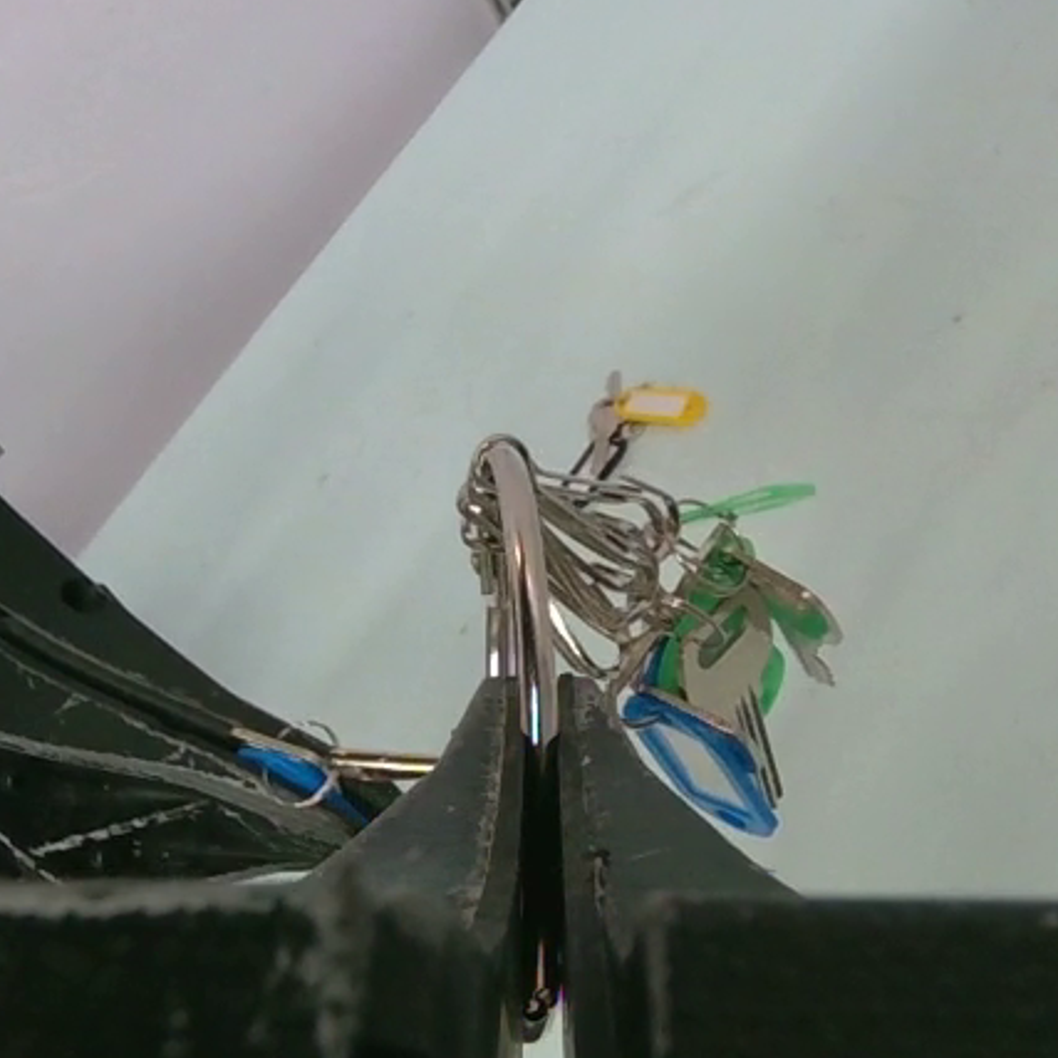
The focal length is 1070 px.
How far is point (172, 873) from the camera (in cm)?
22.2
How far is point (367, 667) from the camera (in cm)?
54.5
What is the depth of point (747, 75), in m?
0.65
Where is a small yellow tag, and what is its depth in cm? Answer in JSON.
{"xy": [652, 402], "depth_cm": 54.0}
